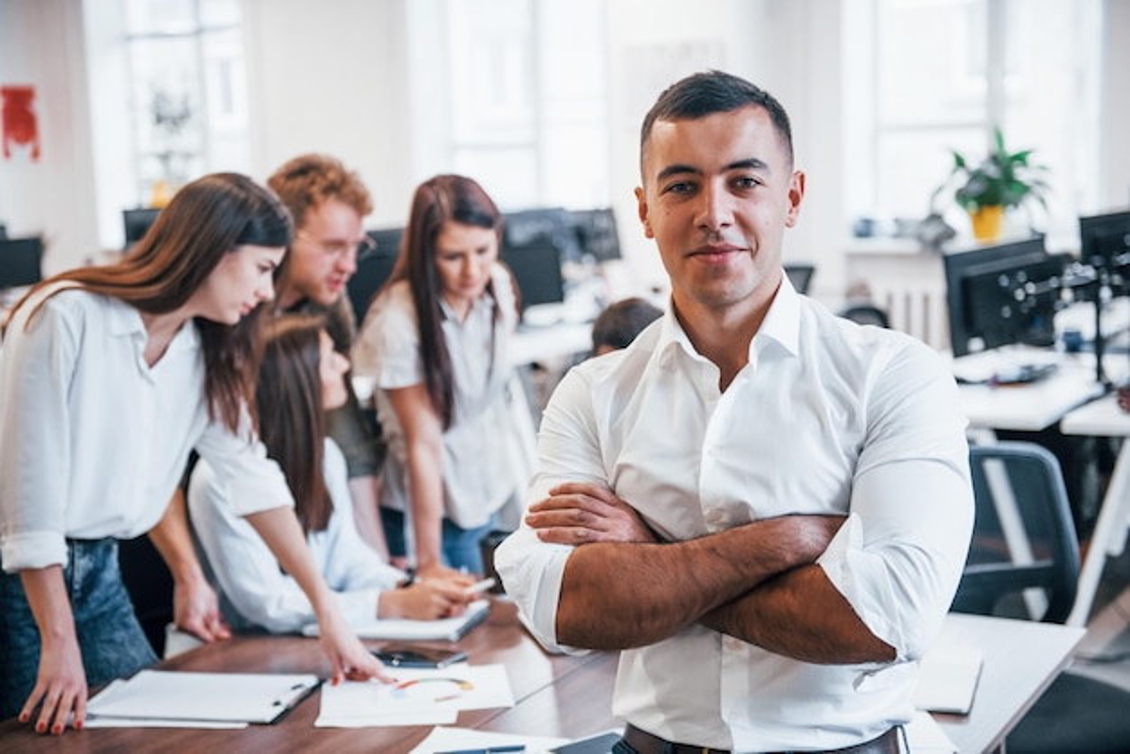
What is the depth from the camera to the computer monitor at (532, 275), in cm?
619.9
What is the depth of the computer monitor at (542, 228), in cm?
668.8
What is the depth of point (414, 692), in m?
2.207
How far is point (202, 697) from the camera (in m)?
2.216
